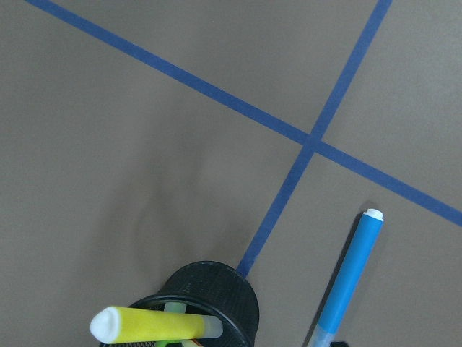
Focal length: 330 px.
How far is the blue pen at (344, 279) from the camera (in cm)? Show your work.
Actual size ≈ 1.4 cm
Edges: (337, 276), (356, 284)
Apparent size = √((356 − 337)² + (284 − 276)²) = 21 px
Depth = focal length × actual size / apparent size = 330 × 1.4 / 21 = 22.0 cm
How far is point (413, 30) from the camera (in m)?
0.248
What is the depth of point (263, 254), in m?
0.261
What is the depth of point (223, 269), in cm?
26.0
